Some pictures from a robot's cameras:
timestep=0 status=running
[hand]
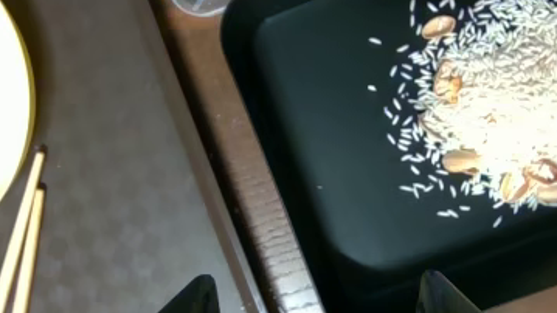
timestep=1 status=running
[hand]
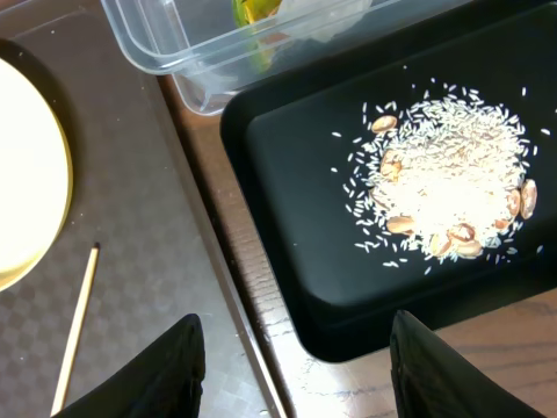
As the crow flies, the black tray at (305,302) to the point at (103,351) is 16.2 cm.
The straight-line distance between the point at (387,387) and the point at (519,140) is 20.9 cm.
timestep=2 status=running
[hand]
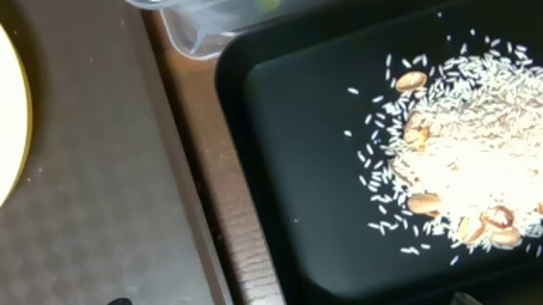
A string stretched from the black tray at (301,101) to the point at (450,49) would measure 9.4 cm.
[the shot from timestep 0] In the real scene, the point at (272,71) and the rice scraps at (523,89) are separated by 13.5 cm, point to point.
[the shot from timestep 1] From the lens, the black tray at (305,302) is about 28.3 cm away.
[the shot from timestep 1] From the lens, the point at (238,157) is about 27.1 cm away.
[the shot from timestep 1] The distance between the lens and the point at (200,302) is 28.8 cm.
